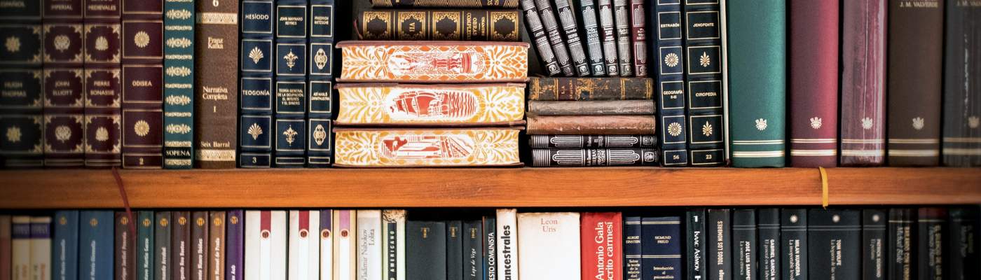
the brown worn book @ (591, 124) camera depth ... 91.2 cm
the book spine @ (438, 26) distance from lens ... 90.4 cm
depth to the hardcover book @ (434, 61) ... 88.9 cm
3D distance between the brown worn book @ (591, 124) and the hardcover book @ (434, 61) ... 20.5 cm
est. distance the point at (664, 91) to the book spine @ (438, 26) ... 28.3 cm
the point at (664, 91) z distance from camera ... 90.0 cm
